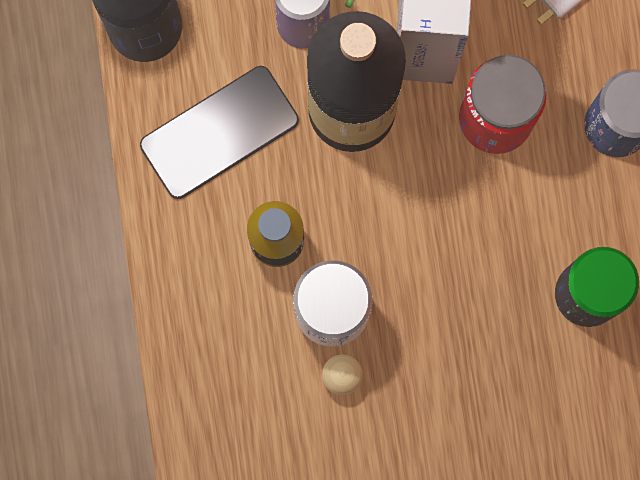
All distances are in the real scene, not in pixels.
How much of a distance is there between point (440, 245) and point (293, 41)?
25.0 cm

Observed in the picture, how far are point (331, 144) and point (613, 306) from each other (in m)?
0.331

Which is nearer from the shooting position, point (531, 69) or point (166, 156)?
point (531, 69)

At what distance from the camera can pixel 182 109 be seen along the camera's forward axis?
6.734ft

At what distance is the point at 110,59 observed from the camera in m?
2.059

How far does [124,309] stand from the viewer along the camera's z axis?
8.770 ft

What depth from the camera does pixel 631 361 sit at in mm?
2021

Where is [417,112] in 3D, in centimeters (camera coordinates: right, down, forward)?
(9.8, -12.8, 205.2)

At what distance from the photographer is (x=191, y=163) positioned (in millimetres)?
2037

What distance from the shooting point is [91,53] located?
106.90 inches

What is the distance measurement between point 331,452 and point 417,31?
438 millimetres

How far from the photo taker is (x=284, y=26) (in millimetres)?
1988

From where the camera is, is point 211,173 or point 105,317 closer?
point 211,173

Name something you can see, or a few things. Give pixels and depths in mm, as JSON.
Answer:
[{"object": "jar", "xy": [502, 104], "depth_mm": 1911}, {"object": "can", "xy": [332, 303], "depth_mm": 1918}]

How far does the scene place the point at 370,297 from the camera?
1921mm

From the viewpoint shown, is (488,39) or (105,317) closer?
(488,39)

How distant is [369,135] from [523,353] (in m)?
0.267

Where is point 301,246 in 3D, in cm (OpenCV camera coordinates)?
(-1.8, 0.6, 199.6)
